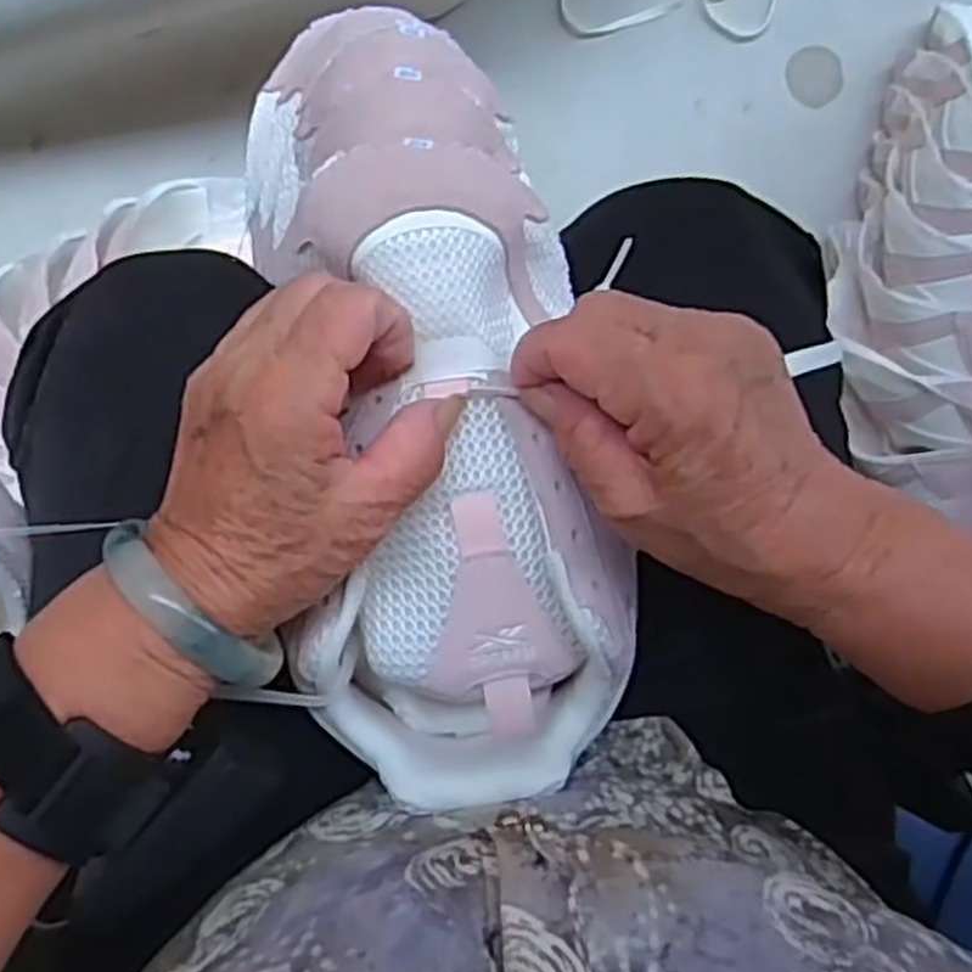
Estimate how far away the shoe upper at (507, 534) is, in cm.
34.0
